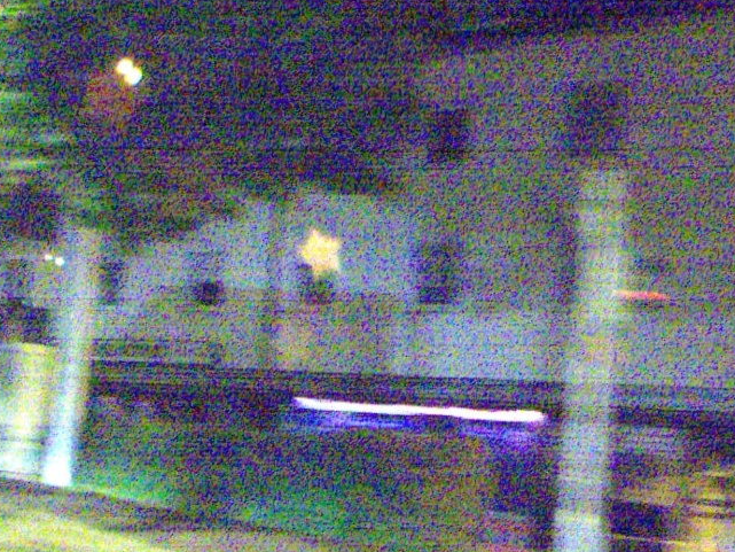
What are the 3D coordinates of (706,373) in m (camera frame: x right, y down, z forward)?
(5.66, 1.54, 18.51)

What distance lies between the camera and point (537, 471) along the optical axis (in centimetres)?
2023

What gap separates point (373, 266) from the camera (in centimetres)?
2300

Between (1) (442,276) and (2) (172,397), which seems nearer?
(1) (442,276)

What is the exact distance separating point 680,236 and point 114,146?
1259 centimetres

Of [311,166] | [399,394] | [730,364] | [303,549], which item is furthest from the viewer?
[399,394]

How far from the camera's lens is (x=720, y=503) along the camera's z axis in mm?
19325

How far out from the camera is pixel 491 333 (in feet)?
69.3

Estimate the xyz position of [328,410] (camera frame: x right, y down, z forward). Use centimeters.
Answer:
(-80, 268, 2330)

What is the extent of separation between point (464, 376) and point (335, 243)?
4220mm

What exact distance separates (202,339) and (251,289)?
1.74 meters

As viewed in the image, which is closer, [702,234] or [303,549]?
[303,549]

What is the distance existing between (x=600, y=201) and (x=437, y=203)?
13.7m

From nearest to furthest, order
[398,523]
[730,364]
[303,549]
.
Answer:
1. [303,549]
2. [398,523]
3. [730,364]

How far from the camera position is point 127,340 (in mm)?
27010

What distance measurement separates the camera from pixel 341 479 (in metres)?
12.8

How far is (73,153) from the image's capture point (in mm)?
8790

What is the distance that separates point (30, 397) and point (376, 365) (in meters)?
9.10

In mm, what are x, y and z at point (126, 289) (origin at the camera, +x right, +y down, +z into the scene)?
(-5645, 371, 27223)

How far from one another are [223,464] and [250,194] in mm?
4929

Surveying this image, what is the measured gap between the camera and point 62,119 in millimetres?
8933

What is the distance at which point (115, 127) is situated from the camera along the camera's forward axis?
8.91 metres

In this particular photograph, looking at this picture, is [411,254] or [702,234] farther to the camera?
[411,254]
